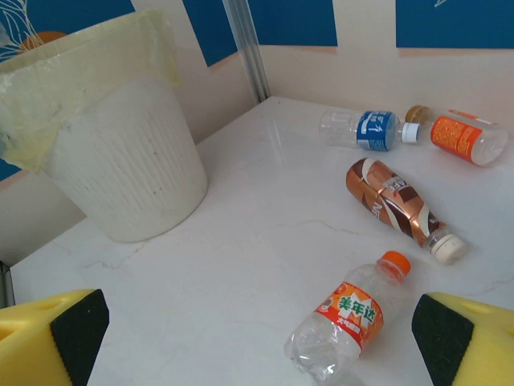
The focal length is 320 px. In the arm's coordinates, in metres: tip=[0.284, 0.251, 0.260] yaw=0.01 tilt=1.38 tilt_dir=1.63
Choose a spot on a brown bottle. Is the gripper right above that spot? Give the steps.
Brown bottle: at (384, 193)
Spot straight below the gripper: below the picture
Offset right in the picture ≈ 0.109 m
Offset up in the picture ≈ 0.252 m
Picture right, in the arm's axes = (cos(yaw), sin(yaw)) = (cos(0.01), sin(0.01)) = (1.000, 0.010)
Picture up, in the arm's axes = (-sin(yaw), cos(yaw)) = (-0.010, 1.000)
Move = offset right × picture right + offset up × picture up = 0.109 × (1.000, 0.010) + 0.252 × (-0.010, 1.000) = (0.106, 0.253) m
Goal = tip + move = (0.284, 0.251) + (0.106, 0.253) = (0.390, 0.504) m
Distance to move = √(0.106² + 0.253²) = 0.274 m
Lined up (within 0.02 m)? 0.274 ≥ 0.02, so no
